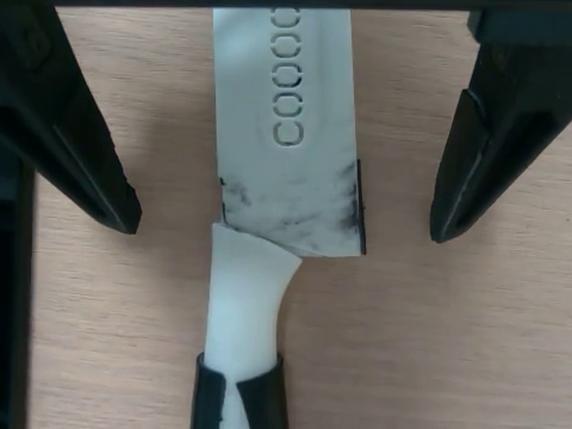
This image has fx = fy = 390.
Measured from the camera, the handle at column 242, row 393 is 5.0 inches away.
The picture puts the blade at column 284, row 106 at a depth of 4.8 inches.
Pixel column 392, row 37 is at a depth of 5.1 inches.
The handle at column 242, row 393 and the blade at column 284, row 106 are 3.7 inches apart.
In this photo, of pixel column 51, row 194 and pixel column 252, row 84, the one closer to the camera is pixel column 252, row 84.
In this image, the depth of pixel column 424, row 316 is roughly 5.5 inches.
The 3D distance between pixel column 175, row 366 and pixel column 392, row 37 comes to 5.7 inches.
